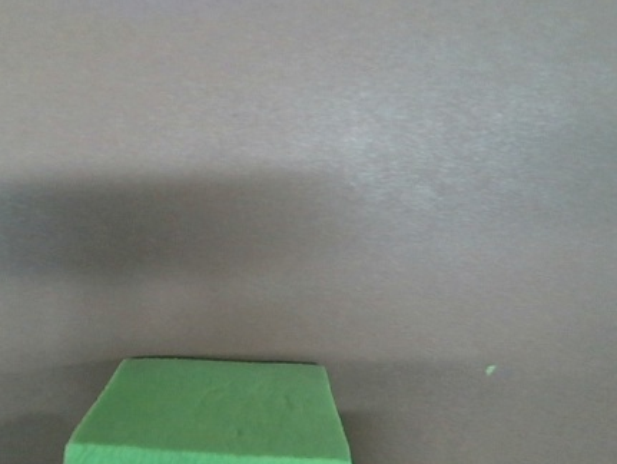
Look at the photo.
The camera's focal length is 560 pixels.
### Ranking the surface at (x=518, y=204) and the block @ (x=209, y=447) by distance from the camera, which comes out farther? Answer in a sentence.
Checking the surface at (x=518, y=204) against the block @ (x=209, y=447), the farther from the camera turns out to be the surface at (x=518, y=204).

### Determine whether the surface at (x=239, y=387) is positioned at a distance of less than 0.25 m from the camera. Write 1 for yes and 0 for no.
1

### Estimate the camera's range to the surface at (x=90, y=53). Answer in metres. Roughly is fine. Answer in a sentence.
The distance from the camera to the surface at (x=90, y=53) comes out to 0.15 m.

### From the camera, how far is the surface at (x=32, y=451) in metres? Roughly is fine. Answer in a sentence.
The photo places the surface at (x=32, y=451) at a depth of 0.16 m.

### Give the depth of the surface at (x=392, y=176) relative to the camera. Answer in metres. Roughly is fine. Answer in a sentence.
The photo places the surface at (x=392, y=176) at a depth of 0.16 m.

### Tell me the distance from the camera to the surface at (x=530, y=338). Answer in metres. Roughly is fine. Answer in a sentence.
The surface at (x=530, y=338) is at a depth of 0.17 m.

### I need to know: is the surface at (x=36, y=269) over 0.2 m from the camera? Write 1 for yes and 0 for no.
0

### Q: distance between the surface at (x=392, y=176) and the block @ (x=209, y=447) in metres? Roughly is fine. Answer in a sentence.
The Euclidean distance from the surface at (x=392, y=176) to the block @ (x=209, y=447) measures 0.09 m.

